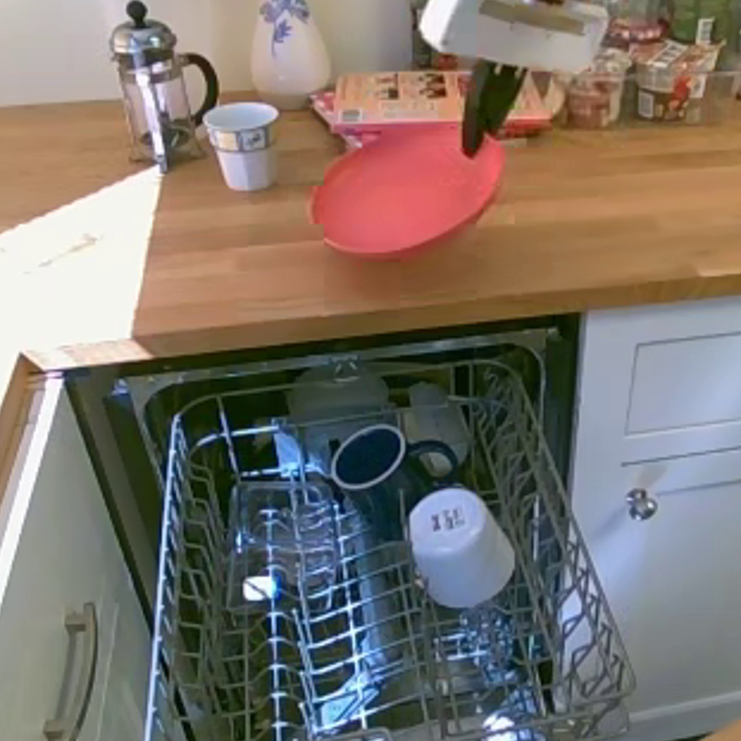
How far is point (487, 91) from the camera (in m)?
0.913
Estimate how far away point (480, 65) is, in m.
0.908
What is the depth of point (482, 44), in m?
0.863
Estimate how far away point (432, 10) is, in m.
0.842
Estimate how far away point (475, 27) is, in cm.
84.7
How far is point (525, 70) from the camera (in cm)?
92.4
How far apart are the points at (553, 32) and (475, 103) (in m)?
0.099
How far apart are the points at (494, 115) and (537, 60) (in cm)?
6.6
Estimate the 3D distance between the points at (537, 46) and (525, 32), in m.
0.024
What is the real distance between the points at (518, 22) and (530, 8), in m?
0.017
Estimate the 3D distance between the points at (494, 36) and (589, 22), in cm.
11.6
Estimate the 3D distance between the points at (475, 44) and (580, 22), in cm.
12.7
